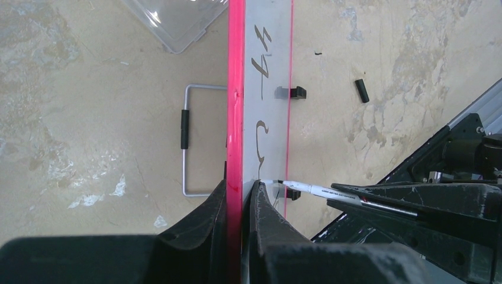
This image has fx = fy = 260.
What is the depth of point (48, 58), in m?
0.291
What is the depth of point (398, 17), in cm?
44.0
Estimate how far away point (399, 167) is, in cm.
47.0
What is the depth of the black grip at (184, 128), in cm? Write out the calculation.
Real span ≈ 5.2 cm
Edge pixels: (184, 148), (185, 109)
Span in pixels = √((185 - 184)² + (148 - 109)²) = 39 px
Distance from the camera = focal length · real span / span in pixels = 260 · 5.2 / 39 = 34.7 cm
